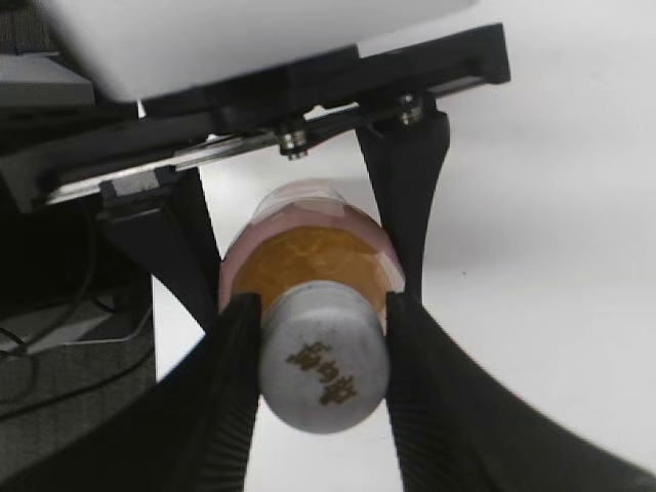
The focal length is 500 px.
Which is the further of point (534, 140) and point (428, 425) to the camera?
point (534, 140)

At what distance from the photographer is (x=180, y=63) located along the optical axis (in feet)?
0.251

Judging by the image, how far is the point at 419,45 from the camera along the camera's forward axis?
0.154m

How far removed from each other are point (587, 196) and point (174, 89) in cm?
31.5

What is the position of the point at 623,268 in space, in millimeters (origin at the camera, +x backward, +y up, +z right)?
(-335, -27, 194)

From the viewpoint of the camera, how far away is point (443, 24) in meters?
0.314

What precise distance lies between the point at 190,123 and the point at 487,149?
234mm

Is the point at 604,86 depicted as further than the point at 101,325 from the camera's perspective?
No

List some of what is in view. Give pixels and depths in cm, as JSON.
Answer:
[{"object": "cap", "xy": [323, 372], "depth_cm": 10.7}]

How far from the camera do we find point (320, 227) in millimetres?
151

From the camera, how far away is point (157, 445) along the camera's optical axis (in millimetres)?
65

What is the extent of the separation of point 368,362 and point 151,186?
0.094m

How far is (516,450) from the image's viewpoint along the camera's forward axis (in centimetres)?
6.3

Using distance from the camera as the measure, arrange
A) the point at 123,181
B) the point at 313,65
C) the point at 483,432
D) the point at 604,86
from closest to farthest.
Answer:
the point at 483,432
the point at 313,65
the point at 123,181
the point at 604,86

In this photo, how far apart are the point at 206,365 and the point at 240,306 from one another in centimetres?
2.4

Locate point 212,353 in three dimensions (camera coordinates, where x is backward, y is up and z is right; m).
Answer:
(-0.090, -0.023, -0.021)

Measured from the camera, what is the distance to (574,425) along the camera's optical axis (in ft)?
1.142

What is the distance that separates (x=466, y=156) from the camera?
32.5 cm
